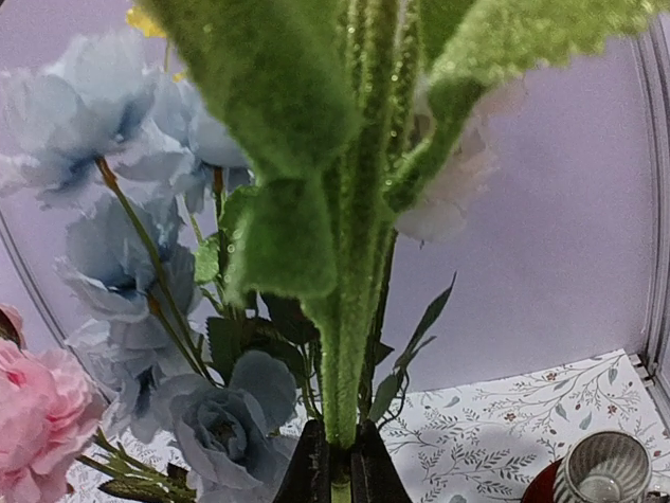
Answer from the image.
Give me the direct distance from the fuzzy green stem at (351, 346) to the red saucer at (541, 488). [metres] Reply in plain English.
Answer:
I'd say 0.384 m.
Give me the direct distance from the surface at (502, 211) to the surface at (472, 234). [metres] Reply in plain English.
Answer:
I'd say 0.044 m.
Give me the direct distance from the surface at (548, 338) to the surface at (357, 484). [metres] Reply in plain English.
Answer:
I'd say 0.471 m.
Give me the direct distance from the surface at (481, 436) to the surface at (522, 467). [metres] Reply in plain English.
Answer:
I'd say 0.075 m.
